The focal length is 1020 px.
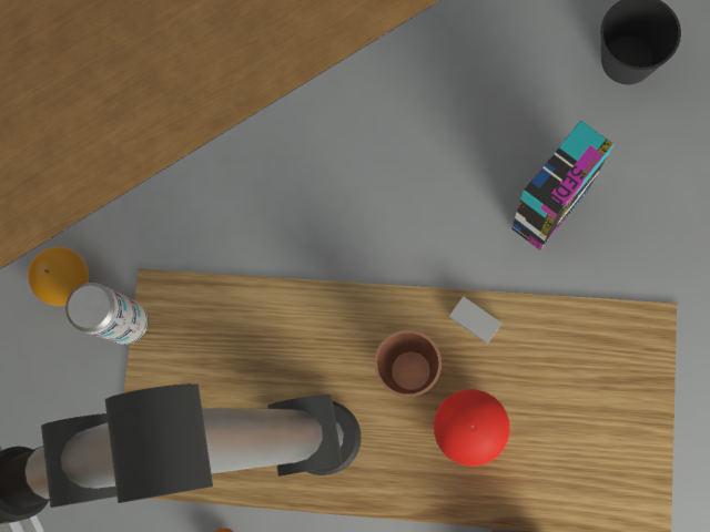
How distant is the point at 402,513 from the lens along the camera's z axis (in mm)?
1140

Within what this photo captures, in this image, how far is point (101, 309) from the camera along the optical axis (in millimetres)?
1072

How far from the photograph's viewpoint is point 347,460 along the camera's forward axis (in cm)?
112.2

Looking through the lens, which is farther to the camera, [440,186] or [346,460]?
[440,186]

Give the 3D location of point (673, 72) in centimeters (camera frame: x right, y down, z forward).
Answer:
(37.6, -22.8, 120.6)

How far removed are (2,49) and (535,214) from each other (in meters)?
1.574

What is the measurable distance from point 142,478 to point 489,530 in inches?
22.84

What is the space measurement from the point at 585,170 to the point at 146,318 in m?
0.528

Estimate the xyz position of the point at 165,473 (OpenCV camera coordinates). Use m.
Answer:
(-0.120, 0.132, 0.651)

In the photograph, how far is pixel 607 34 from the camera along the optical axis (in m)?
1.182

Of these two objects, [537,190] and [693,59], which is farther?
[693,59]

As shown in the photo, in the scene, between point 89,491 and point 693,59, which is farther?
point 693,59

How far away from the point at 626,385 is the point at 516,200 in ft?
0.804

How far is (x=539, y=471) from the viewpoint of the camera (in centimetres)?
113.5

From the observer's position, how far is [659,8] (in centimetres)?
114.5

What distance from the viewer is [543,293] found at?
1.173 metres

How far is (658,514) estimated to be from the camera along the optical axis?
1.116 metres
